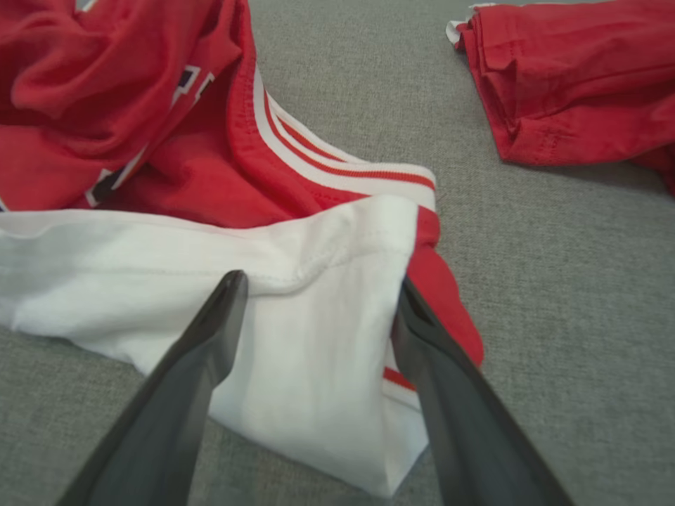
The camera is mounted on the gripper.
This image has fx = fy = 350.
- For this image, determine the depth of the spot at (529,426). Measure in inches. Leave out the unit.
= 4.3
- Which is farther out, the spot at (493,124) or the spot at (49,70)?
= spot at (493,124)
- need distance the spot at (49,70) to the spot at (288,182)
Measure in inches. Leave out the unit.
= 2.9
